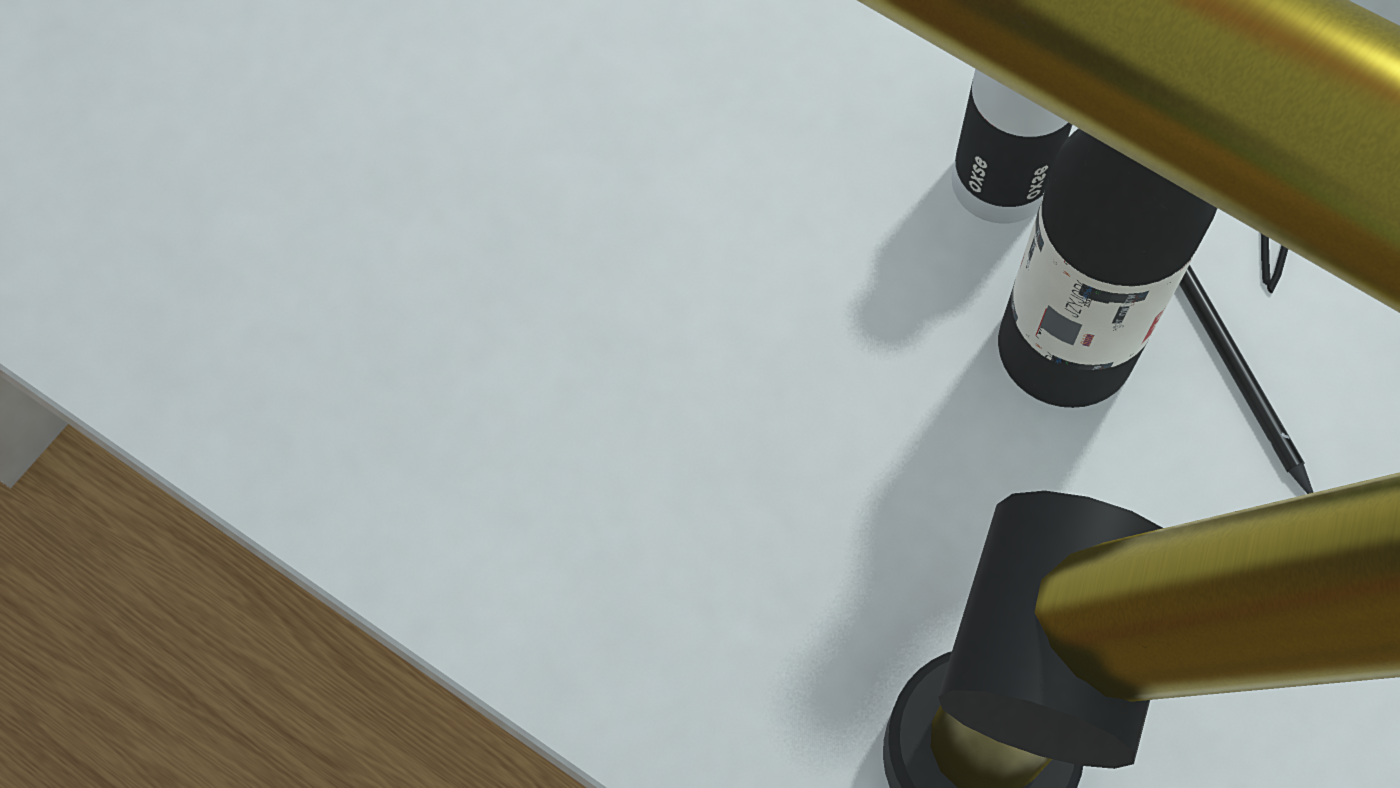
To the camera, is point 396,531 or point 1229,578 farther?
point 396,531

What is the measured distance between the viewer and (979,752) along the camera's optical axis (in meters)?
0.546

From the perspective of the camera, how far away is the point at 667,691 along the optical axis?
65.8 centimetres

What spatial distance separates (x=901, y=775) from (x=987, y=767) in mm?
59

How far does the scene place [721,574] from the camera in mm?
677

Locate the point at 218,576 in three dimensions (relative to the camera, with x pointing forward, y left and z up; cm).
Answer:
(160.0, 47.3, -17.9)

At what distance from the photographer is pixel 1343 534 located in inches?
13.57

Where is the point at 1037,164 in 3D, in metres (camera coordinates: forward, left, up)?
(0.694, -0.144, 0.098)

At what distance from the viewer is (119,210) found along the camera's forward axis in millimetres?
754

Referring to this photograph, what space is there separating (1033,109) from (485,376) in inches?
10.21

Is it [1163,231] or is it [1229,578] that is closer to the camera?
[1229,578]

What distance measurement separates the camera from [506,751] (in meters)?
1.525

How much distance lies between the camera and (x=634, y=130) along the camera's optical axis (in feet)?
2.506

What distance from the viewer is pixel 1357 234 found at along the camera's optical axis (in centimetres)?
27.9

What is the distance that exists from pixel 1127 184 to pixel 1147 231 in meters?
0.021

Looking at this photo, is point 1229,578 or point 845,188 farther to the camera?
point 845,188

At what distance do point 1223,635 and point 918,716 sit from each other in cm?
25.1
